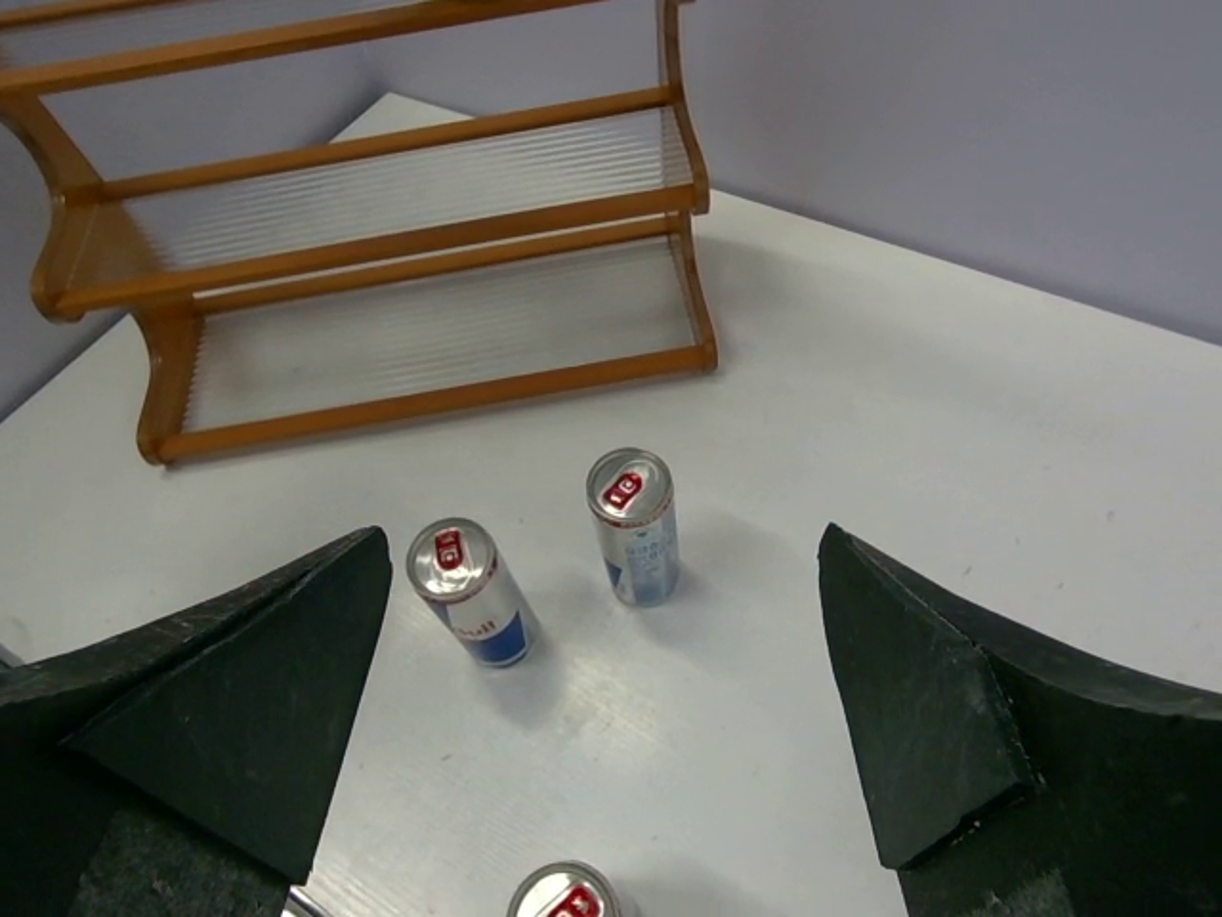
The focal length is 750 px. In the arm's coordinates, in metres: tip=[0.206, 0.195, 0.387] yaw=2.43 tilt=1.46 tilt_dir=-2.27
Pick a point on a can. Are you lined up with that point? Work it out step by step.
Can: pixel (631, 486)
Going straight down, the gripper lands at: (685, 819)
Offset right in the image ≈ -0.020 m
Offset up in the image ≈ 0.164 m
Image right, in the arm's axes = (cos(yaw), sin(yaw)) = (cos(2.43), sin(2.43)) = (-0.757, 0.653)
Image up, in the arm's axes = (-sin(yaw), cos(yaw)) = (-0.653, -0.757)
Move = offset right * image right + offset up * image up = -0.020 * (-0.757, 0.653) + 0.164 * (-0.653, -0.757) = (-0.092, -0.137) m
New position = tip + move = (0.206, 0.195) + (-0.092, -0.137) = (0.114, 0.058) m
Distance to move = sqrt((-0.092)^2 + (-0.137)^2) = 0.165 m
Lined up (within 0.02 m)? 0.165 >= 0.02, so no
